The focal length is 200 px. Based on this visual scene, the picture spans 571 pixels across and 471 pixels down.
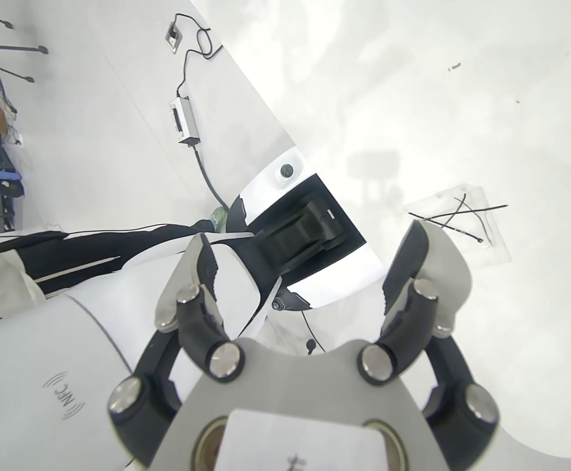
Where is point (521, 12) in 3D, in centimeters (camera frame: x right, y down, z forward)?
(22.5, -21.3, 19.9)

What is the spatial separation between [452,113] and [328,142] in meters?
0.159

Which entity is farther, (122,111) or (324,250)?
(122,111)

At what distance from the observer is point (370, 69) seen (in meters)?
0.269

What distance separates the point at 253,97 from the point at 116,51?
4.398 ft

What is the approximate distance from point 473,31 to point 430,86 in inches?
2.33

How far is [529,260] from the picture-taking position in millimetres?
243

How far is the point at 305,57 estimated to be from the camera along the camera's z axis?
30.0 cm

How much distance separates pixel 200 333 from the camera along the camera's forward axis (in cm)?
6.8

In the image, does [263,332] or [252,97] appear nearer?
[252,97]

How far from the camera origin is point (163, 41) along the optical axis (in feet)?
4.180

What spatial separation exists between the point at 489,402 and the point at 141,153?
2230 mm

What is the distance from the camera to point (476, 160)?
0.244 metres

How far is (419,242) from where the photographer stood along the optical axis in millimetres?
91

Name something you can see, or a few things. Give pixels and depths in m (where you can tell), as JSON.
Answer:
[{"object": "shallow clear tray", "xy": [495, 250]}, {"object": "grey power adapter", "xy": [183, 121], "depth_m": 1.276}]

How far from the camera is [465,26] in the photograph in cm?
22.1

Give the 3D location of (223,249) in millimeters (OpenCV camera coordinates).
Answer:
(-146, 54, 363)

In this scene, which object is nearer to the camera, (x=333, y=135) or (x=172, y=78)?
(x=333, y=135)
